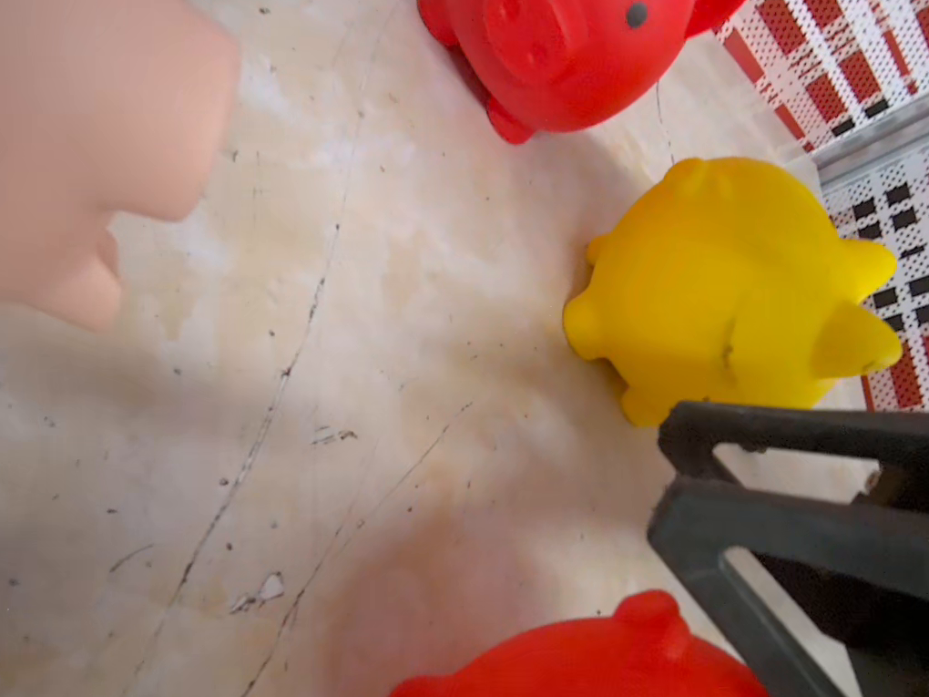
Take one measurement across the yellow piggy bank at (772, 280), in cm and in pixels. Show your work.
True size ≈ 13.9 cm
Edges: (568, 304), (895, 266)
Apparent size = √((895 - 568)² + (304 - 266)²) = 329 px
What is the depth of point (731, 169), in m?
0.240
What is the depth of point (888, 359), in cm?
23.0
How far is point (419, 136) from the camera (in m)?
0.243
